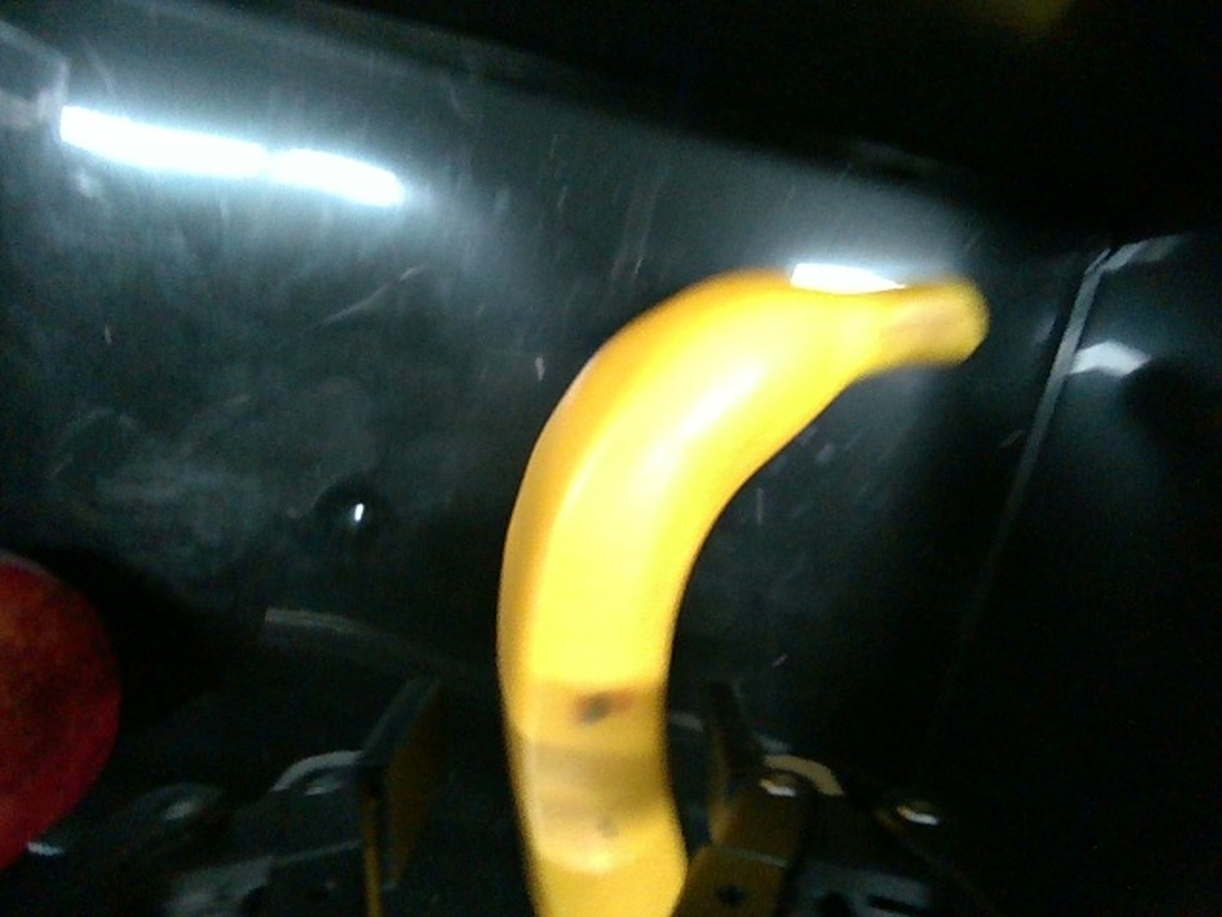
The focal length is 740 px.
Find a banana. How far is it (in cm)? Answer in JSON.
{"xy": [697, 392], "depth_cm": 13.1}
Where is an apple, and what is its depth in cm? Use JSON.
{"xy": [58, 660], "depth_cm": 15.3}
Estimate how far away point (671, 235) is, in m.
0.162
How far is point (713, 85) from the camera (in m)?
0.150
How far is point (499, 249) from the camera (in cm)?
16.4
